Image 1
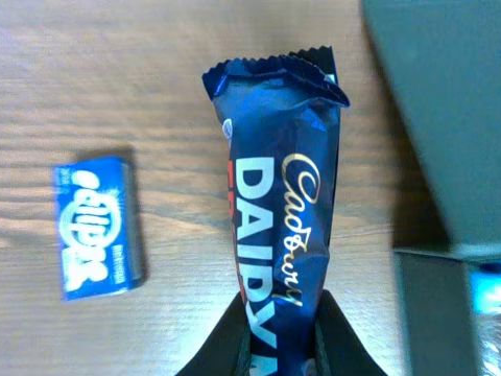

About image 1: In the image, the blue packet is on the left.
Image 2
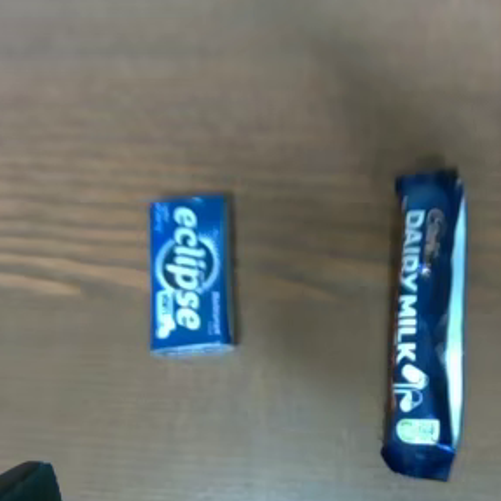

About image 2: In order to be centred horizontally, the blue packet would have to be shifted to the left.
